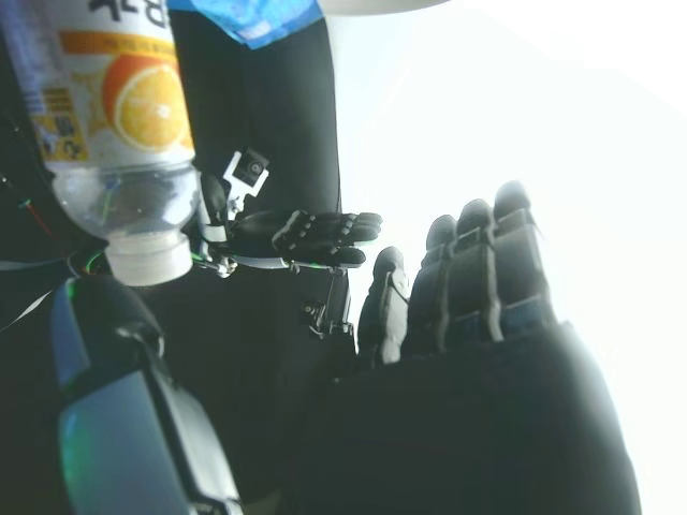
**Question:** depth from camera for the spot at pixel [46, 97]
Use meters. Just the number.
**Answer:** 0.118

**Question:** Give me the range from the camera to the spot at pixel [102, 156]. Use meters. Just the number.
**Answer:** 0.129

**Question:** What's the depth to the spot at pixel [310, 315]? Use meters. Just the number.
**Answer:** 0.602

